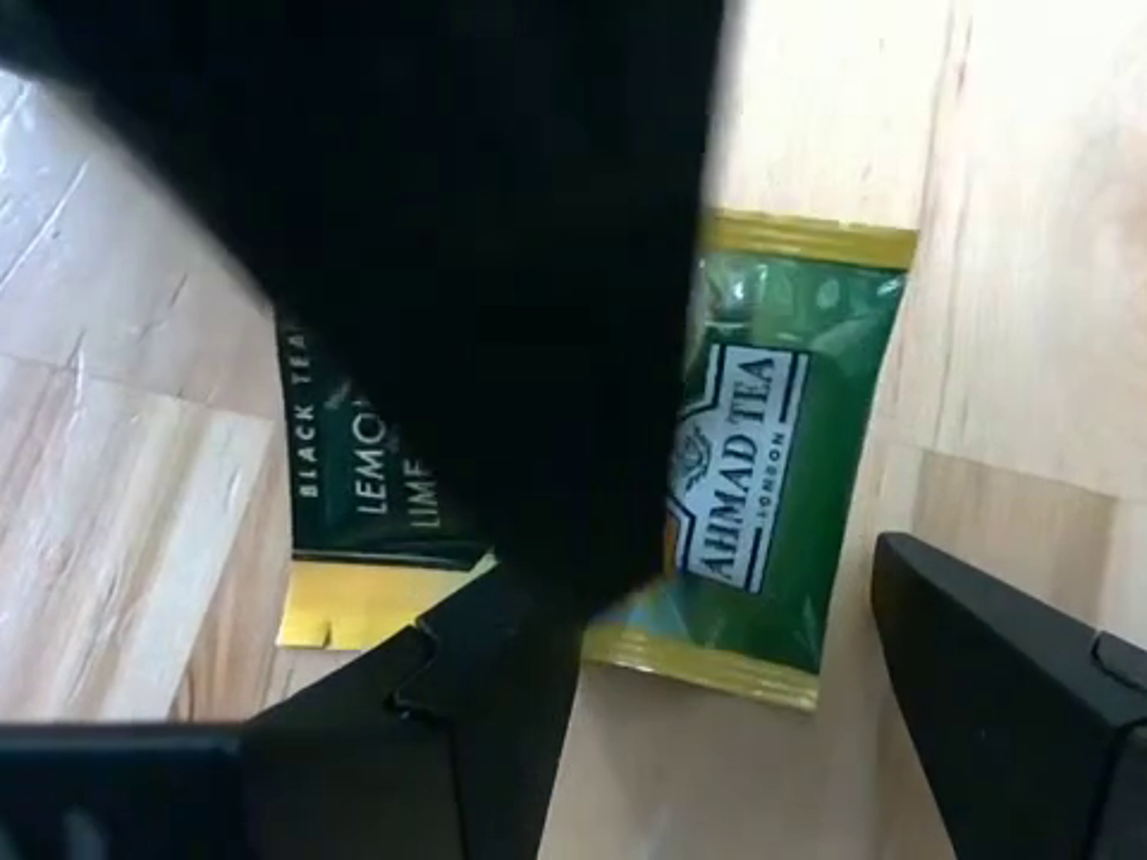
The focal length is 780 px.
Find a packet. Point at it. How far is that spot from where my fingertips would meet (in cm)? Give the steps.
Where the fingertips would meet: pixel (743, 573), depth ≈ 11.0 cm
Packet: pixel (801, 278), depth ≈ 9.9 cm
Ahead = object depth − fingertip depth = 9.9 − 11.0 = -1.1 cm
Right of the fingertips ≈ 0.6 cm
Down from the fingertips ≈ -3.9 cm
Total distance = √(ahead² + right² + down²) = √((-1.1)² + 0.6² + (-3.9)²) = 4.1 cm
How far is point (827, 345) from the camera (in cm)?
9.7
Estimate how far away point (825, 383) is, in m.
0.097
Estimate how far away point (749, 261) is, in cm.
9.8
